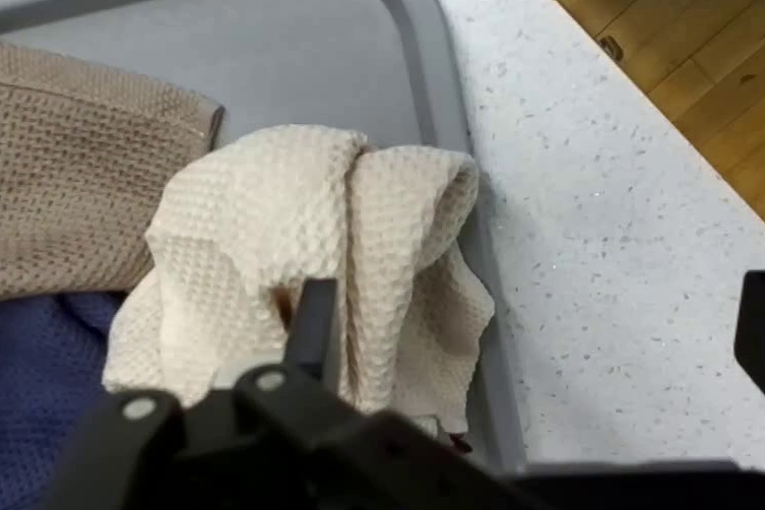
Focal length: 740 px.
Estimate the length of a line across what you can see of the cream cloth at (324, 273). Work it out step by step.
Actual size ~ 13.0 cm
Edge pixels: (153, 254), (486, 291)
Size in pixels = sqrt((486 - 153)**2 + (291 - 254)**2) = 335 px
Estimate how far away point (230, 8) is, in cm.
30.3
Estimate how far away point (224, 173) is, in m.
0.258
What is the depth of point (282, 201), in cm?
23.8
